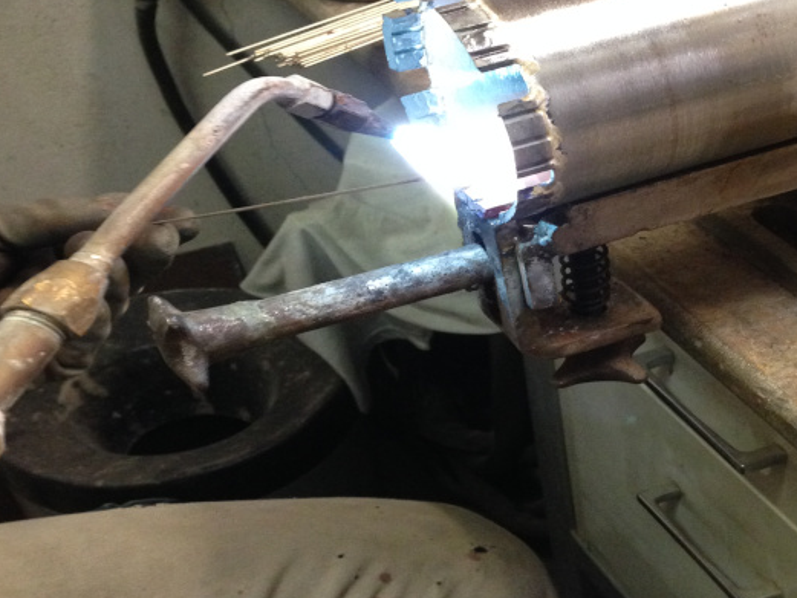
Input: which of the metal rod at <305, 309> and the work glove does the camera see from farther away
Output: the work glove
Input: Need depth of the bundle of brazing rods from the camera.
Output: 103.0 centimetres
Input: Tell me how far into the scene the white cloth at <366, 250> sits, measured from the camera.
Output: 129.1 centimetres
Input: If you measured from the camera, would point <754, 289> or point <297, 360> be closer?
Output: point <754, 289>
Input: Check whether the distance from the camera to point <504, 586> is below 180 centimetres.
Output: yes
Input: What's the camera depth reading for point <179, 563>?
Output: 99.3 centimetres
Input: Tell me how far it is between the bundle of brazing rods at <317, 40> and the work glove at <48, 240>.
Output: 19.8 centimetres
